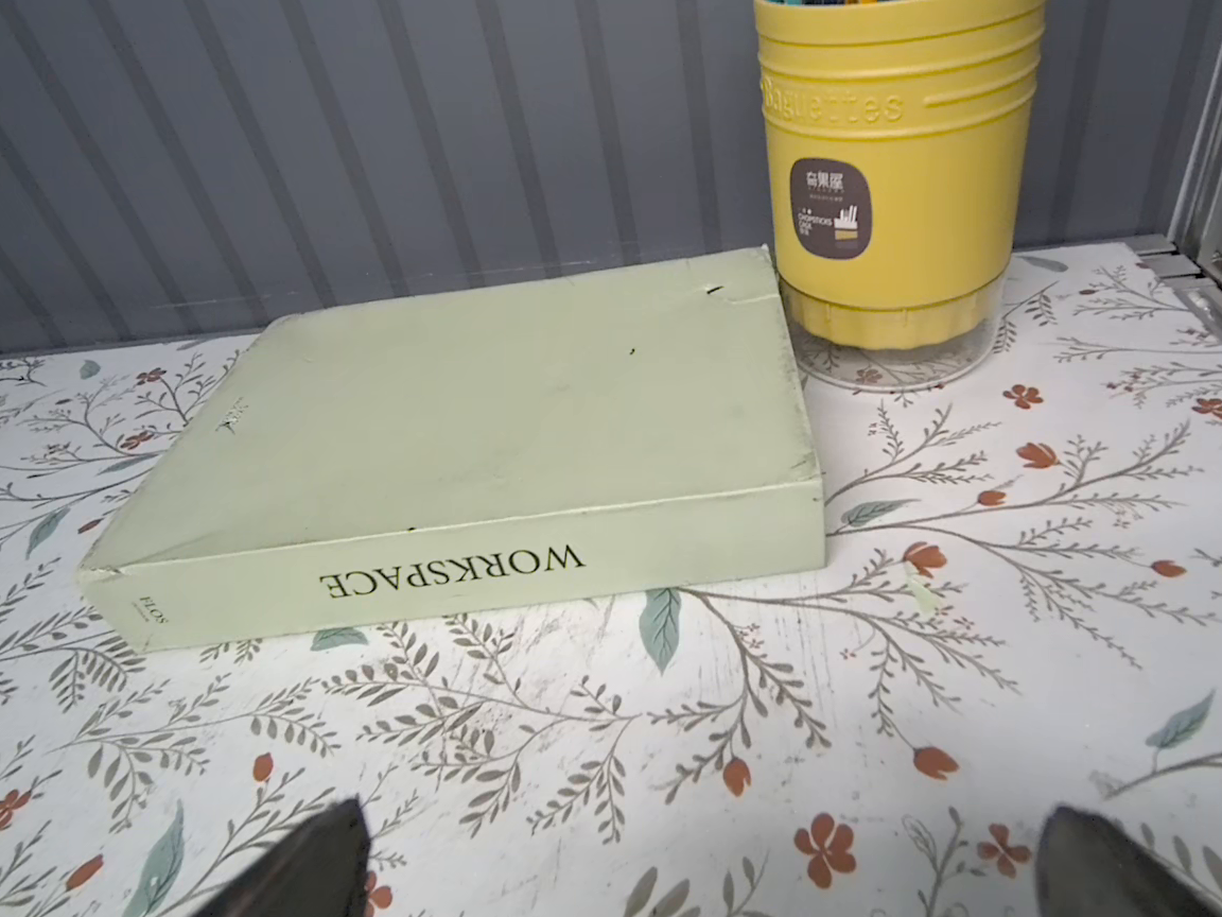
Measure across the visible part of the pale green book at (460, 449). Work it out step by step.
Physical span ≈ 26.8 cm
Opposite edges: (137, 490), (803, 406)
Span in pixels = √((803 − 137)² + (490 − 406)²) = 671 px
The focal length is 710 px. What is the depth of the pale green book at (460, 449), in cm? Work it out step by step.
Depth = focal length × physical span ÷ span in pixels = 710 × 26.8 ÷ 671 = 28.4 cm
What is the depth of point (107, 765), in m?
0.241
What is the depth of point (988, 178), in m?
0.281
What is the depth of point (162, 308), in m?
0.550
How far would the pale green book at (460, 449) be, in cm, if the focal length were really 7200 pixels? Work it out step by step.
Depth = focal length × physical span ÷ span in pixels = 7200 × 26.8 ÷ 671 = 287.6 cm
